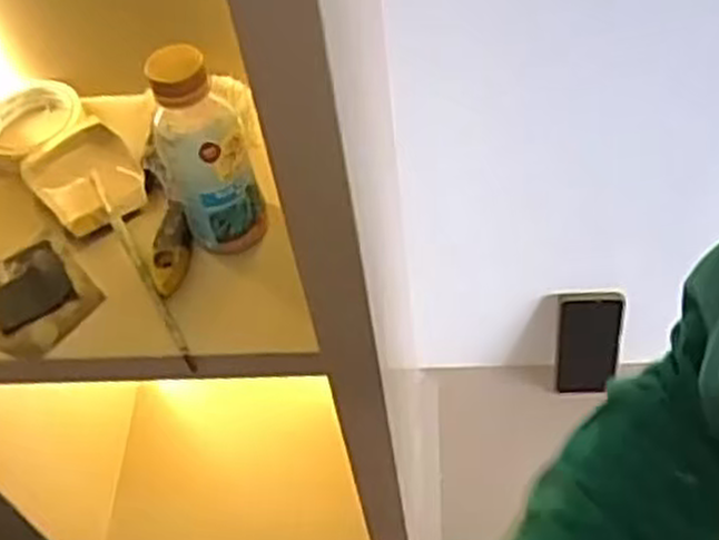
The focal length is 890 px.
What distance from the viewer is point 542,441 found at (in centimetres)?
116.8

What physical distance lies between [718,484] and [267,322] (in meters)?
0.34

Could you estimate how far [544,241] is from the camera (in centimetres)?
98.8

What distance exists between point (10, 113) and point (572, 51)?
1.670 ft

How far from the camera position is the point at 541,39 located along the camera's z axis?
2.434 ft

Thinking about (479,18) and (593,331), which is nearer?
(479,18)

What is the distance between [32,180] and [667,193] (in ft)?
2.04

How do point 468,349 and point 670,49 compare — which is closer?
point 670,49

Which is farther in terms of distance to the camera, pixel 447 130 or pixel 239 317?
pixel 447 130

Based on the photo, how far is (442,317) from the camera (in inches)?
43.20

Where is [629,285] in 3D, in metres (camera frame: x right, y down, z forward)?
(0.317, 0.018, 1.039)

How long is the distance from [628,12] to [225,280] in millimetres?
393

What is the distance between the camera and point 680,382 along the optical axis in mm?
472

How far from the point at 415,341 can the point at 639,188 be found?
35.3 cm

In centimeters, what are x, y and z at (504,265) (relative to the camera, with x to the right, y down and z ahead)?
(16.7, -0.5, 102.0)

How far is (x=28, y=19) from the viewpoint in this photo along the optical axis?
740mm

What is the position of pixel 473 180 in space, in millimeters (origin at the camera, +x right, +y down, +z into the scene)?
(117, -91, 910)

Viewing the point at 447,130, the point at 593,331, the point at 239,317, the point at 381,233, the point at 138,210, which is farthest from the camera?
the point at 593,331

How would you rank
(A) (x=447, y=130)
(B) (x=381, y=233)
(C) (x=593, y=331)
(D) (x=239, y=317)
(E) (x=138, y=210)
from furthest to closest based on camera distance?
(C) (x=593, y=331)
(B) (x=381, y=233)
(A) (x=447, y=130)
(E) (x=138, y=210)
(D) (x=239, y=317)

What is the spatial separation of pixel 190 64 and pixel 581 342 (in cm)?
68.6

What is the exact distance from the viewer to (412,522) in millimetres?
1145

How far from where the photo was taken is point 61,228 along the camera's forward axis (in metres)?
0.72

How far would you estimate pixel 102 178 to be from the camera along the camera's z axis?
733mm
